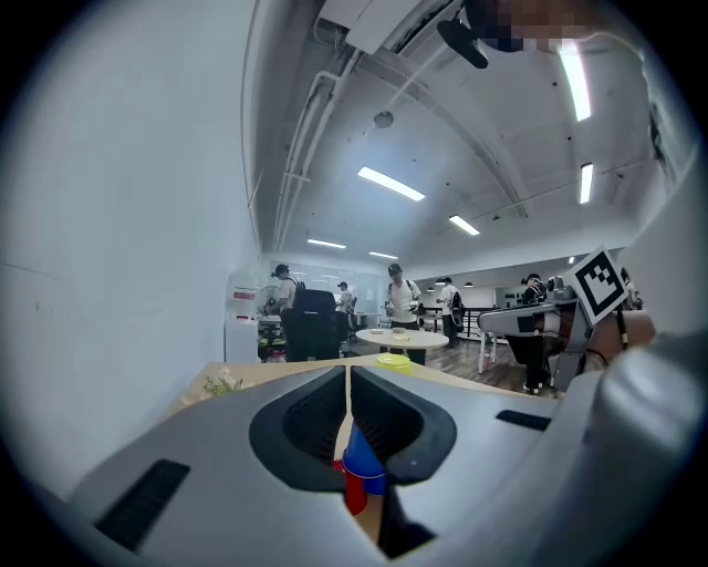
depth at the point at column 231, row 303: 1.3 meters
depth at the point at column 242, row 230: 1.7 meters
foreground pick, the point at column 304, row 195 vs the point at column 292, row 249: The point at column 304, row 195
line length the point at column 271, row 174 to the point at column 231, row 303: 2.6 meters
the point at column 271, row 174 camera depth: 2.6 meters
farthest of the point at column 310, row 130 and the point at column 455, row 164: The point at column 455, row 164
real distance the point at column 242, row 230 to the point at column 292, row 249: 3.5 meters
